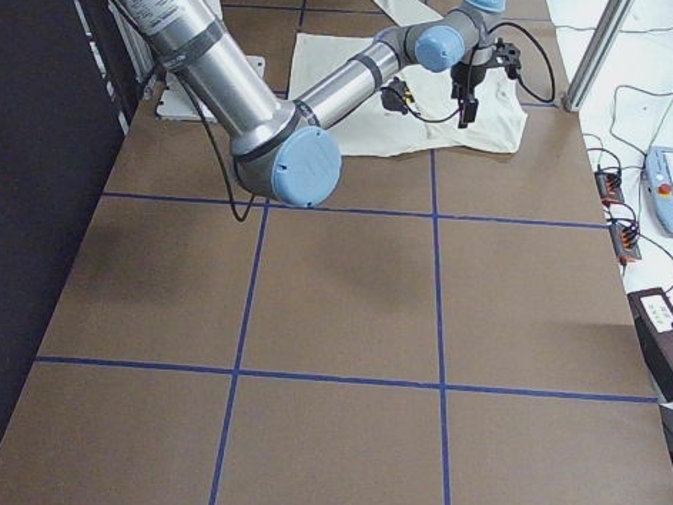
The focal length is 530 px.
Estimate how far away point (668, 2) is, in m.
1.928
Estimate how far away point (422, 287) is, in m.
1.124
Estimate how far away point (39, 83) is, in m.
1.044
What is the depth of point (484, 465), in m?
0.924
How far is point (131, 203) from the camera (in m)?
1.251
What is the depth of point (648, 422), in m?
0.964
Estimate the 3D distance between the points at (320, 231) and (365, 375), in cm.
34.7
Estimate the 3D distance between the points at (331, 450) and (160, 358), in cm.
37.6
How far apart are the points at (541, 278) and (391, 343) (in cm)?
36.4
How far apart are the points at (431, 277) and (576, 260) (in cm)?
32.8
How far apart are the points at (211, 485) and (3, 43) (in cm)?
85.3
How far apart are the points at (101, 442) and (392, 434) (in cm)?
52.3
